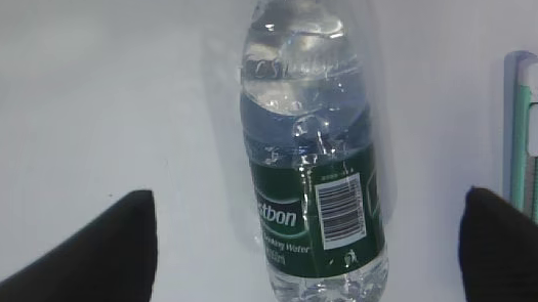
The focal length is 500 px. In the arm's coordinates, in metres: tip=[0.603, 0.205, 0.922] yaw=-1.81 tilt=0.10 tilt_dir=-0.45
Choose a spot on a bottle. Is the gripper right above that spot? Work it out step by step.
Bottle: at (304, 109)
Where the gripper would land: (302, 111)
Error right in the image ~ 0.001 m
Error up in the image ~ 0.001 m
Image right, in the arm's axes = (cos(yaw), sin(yaw)) = (cos(-1.81), sin(-1.81)) = (-0.237, -0.972)
Image up, in the arm's axes = (-sin(yaw), cos(yaw)) = (0.972, -0.237)
Move = error right * image right + error up * image up = 0.001 * (-0.237, -0.972) + 0.001 * (0.972, -0.237) = (0.001, -0.001) m
Goal = tip + move = (0.603, 0.205) + (0.001, -0.001) = (0.604, 0.204) m
Length of the move = sqrt(0.001**2 + (-0.001)**2) = 0.001 m
Lined up (within 0.02 m)? 0.001 < 0.02, so yes
